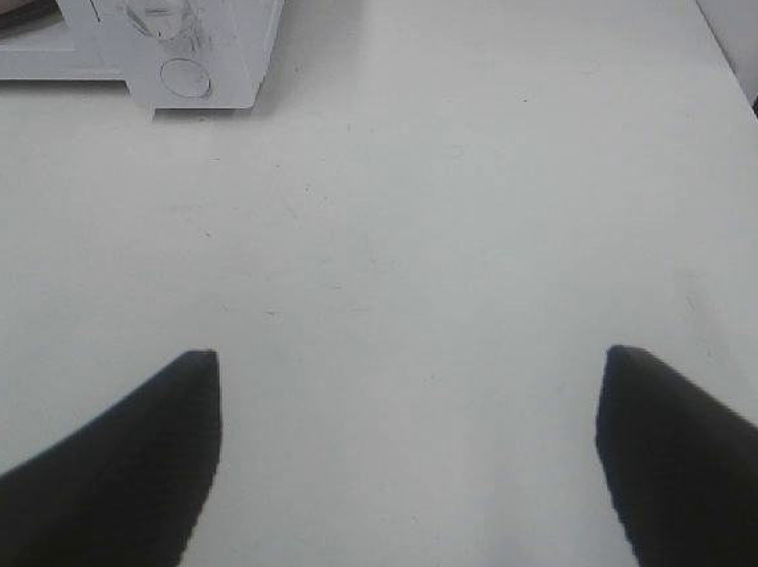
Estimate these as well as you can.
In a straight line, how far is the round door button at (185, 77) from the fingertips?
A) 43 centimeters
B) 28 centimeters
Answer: A) 43 centimeters
